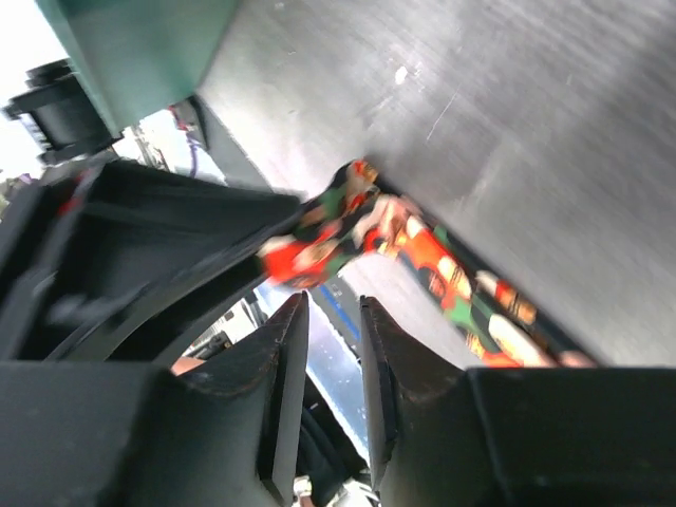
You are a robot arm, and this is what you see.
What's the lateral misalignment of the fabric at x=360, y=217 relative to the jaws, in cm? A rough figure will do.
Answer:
right: 1 cm
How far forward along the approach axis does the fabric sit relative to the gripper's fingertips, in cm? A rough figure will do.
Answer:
4 cm
